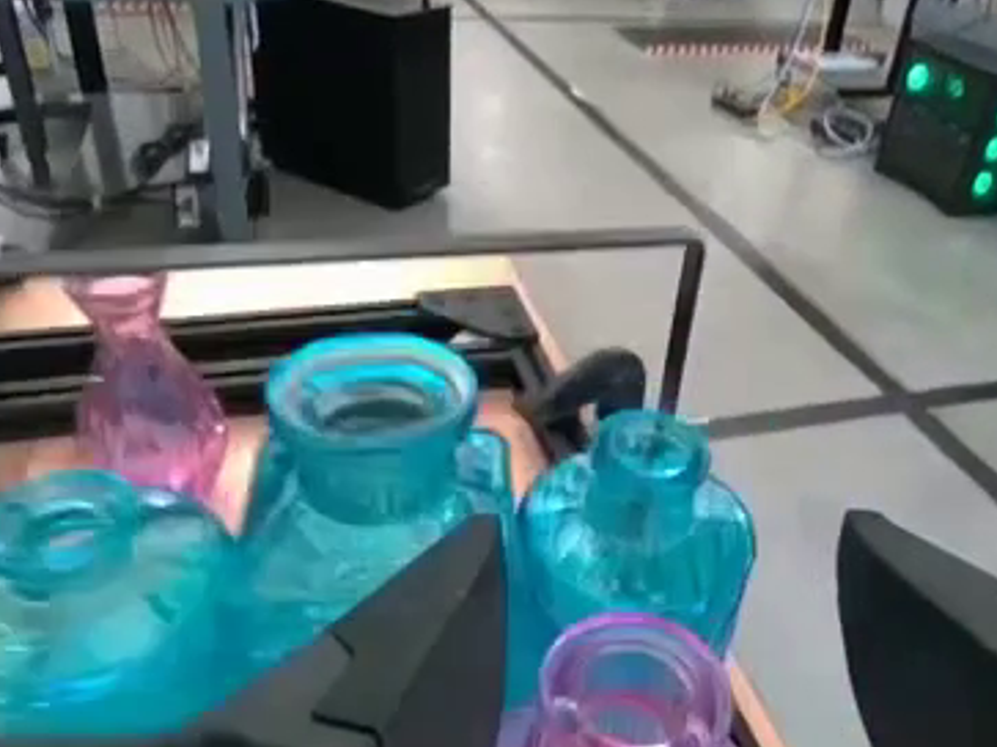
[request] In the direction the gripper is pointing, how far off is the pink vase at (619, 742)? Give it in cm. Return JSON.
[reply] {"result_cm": 3.0}
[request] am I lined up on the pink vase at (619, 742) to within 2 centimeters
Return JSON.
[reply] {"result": false}
